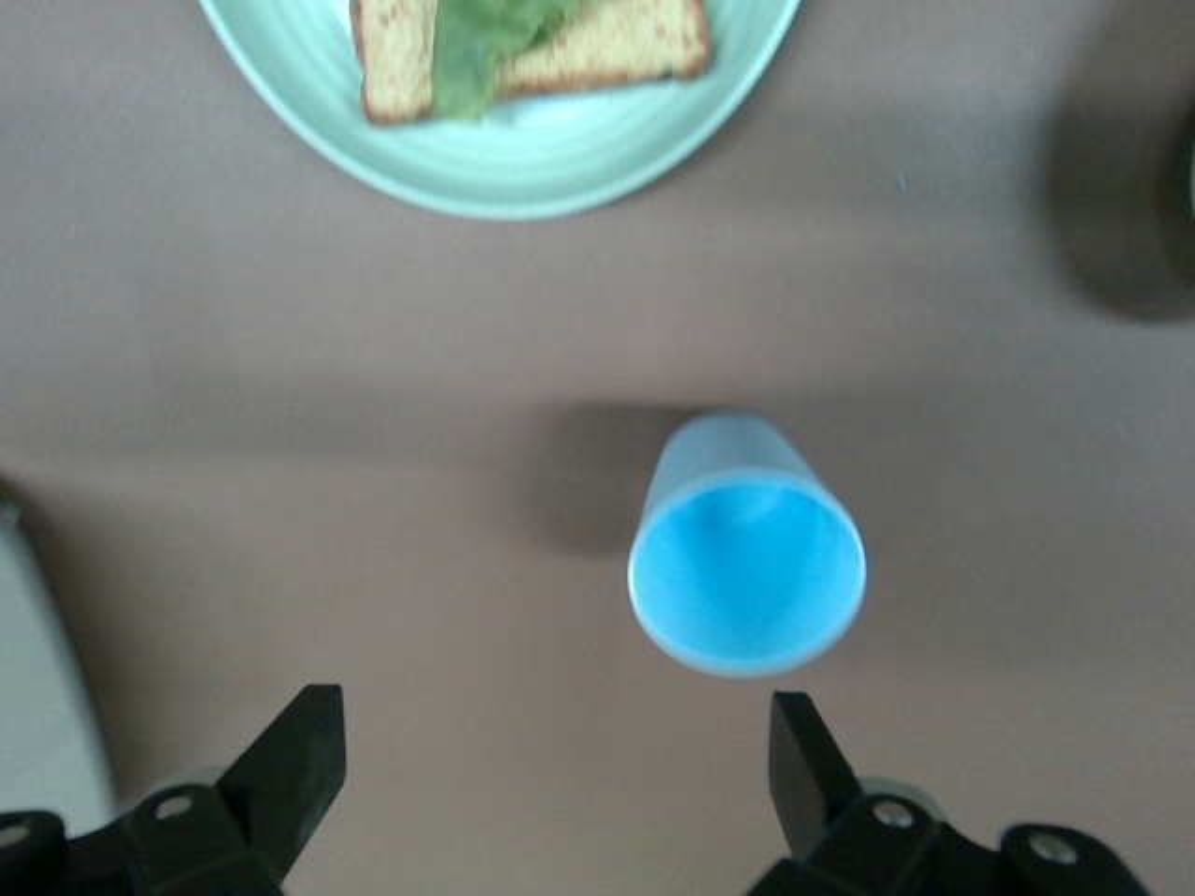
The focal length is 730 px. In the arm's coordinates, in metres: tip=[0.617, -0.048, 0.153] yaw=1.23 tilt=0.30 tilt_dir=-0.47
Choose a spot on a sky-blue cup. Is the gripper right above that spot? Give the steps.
Sky-blue cup: at (747, 549)
Where the gripper would land: (592, 460)
Gap right in the picture ≈ 0.066 m
Gap up in the picture ≈ -0.033 m
Picture right, in the arm's axes = (cos(yaw), sin(yaw)) = (cos(1.23), sin(1.23)) = (0.334, 0.942)
Picture up, in the arm's axes = (-sin(yaw), cos(yaw)) = (-0.942, 0.334)
Move = gap right × picture right + gap up × picture up = 0.066 × (0.334, 0.942) + (-0.033) × (-0.942, 0.334) = (0.053, 0.051) m
Goal = tip + move = (0.617, -0.048) + (0.053, 0.051) = (0.670, 0.003) m
Distance to move = √(0.053² + 0.051²) = 0.074 m
Lined up (within 0.02 m)? 0.074 ≥ 0.02, so no
